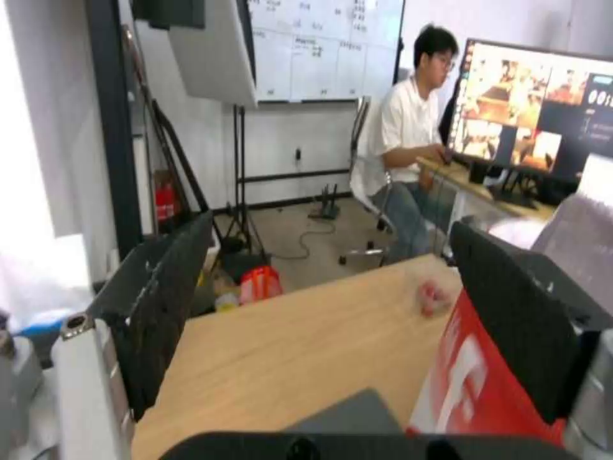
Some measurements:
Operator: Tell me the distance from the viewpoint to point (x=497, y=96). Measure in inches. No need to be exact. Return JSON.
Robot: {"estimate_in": 51}
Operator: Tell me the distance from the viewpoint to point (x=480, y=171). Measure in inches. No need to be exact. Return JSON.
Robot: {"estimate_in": 57}
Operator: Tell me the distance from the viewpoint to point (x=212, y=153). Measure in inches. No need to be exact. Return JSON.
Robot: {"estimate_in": 107}
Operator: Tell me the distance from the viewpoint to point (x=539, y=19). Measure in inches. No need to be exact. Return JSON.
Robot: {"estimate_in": 148}
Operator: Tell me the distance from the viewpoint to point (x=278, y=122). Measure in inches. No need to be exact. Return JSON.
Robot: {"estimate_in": 114}
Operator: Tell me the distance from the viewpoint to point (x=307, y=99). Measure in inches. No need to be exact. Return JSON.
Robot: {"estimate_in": 112}
